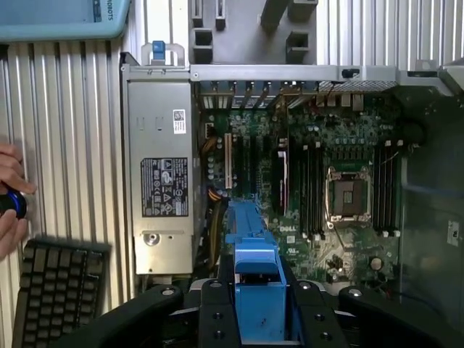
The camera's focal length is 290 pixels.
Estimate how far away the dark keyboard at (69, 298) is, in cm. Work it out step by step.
Actual span ≈ 12.5 cm
Edge pixels: (19, 292), (100, 302)
Span in pixels = √((100 − 19)² + (302 − 292)²) = 82 px
Depth = focal length × actual span ÷ span in pixels = 290 × 12.5 ÷ 82 = 44.2 cm
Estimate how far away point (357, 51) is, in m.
0.471
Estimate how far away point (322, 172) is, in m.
0.462
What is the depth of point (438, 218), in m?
0.393
